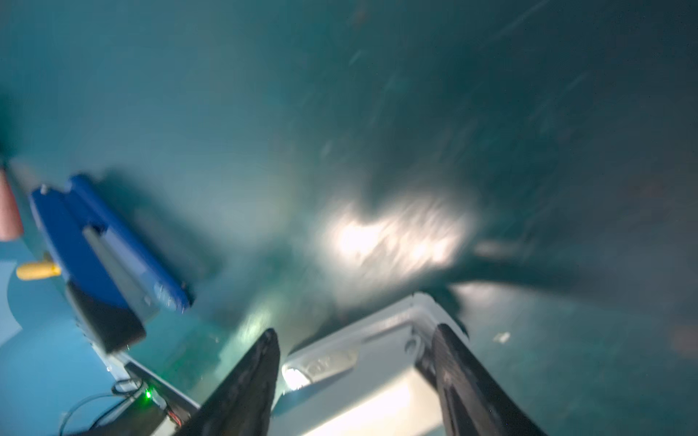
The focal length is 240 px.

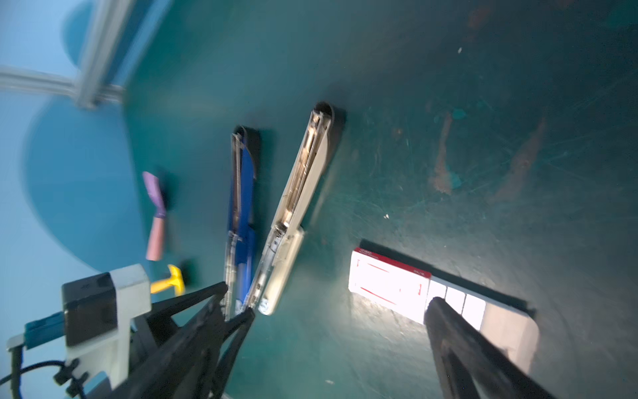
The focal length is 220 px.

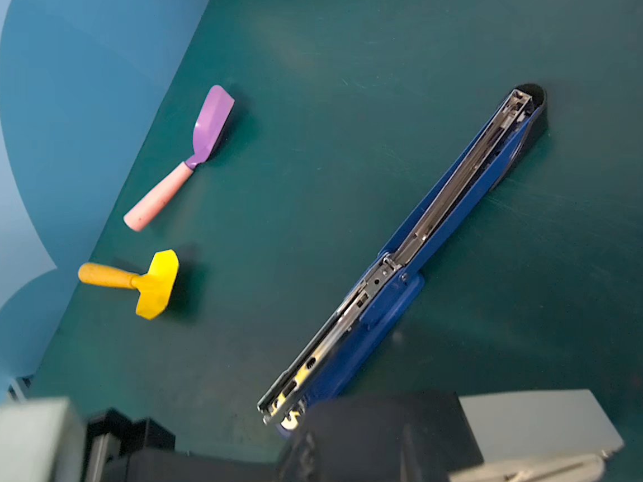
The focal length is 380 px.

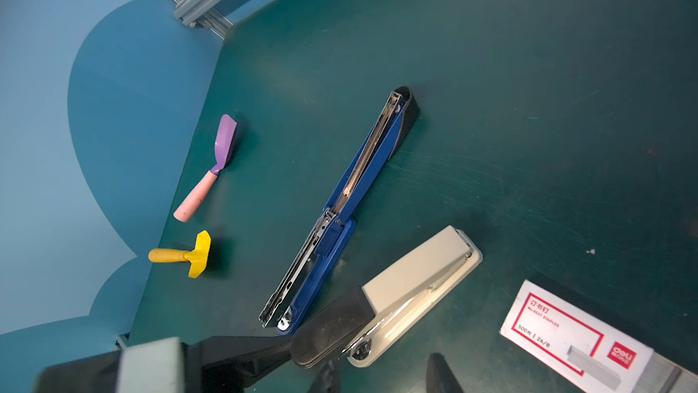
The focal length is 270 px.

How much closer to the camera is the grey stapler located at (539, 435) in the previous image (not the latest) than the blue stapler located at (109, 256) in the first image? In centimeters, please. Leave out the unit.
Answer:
6.6
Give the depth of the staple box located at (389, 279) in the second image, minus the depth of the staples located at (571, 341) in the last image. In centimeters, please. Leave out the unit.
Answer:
3.3
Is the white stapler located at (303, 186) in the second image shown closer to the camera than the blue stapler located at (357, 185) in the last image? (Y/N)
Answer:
Y
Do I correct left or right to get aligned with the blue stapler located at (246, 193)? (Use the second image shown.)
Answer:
left
